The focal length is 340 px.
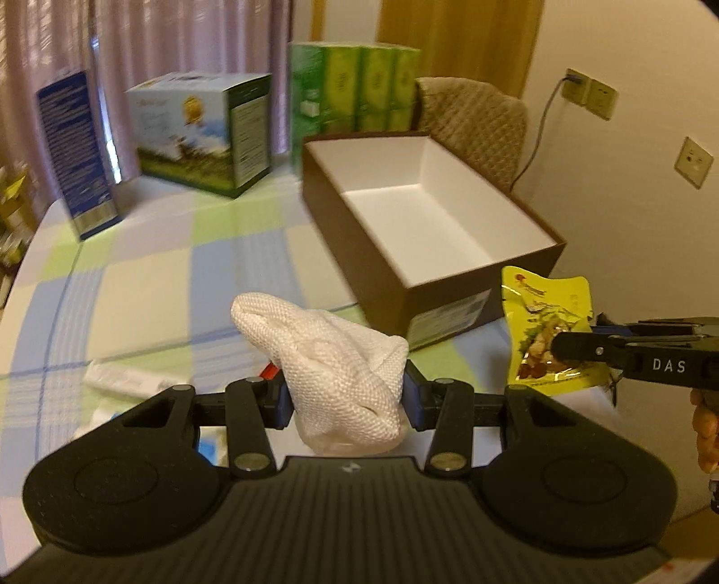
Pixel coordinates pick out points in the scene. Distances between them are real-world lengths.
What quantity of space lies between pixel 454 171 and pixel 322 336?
0.50 meters

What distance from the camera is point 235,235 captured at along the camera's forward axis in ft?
1.60

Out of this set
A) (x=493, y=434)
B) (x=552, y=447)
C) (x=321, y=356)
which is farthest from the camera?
(x=493, y=434)

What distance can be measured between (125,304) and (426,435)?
403mm

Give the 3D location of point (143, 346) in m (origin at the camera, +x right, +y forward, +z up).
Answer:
(-0.249, 0.337, -0.070)

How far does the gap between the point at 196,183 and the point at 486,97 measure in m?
0.74

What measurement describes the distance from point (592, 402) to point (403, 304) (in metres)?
0.30

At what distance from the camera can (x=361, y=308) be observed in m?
0.41

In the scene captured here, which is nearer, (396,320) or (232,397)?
(232,397)

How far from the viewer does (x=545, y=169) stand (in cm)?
84.9

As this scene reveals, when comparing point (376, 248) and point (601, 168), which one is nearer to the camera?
point (376, 248)

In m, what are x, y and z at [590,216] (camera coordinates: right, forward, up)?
(0.658, 0.750, 0.196)

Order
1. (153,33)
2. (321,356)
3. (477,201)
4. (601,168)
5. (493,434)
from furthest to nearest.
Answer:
(153,33), (601,168), (477,201), (493,434), (321,356)

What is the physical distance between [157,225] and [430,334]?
0.46 metres

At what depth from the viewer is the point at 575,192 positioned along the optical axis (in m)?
0.78

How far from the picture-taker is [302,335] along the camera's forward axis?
0.408ft

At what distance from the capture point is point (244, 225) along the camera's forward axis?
0.51 meters

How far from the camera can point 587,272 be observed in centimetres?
80.3

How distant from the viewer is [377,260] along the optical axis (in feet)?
1.07

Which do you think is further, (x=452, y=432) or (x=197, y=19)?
(x=197, y=19)

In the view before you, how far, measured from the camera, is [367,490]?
5.3cm

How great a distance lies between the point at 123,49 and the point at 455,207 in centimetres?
133.8

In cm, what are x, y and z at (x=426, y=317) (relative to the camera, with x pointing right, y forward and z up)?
(7.1, 32.5, -3.0)
